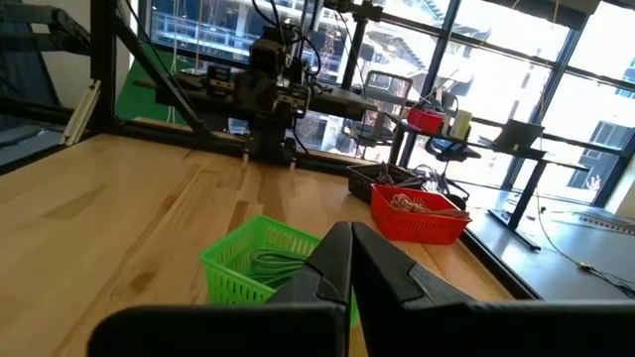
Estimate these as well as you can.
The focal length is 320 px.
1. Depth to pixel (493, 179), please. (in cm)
Around 396.6 cm.
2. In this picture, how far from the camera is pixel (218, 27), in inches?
Around 126.0 in.
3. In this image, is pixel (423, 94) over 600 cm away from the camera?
No.
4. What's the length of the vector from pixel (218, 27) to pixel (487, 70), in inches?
Around 116.4 in.
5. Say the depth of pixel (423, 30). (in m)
Around 3.445 m.
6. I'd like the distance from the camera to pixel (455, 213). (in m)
Around 0.542 m.
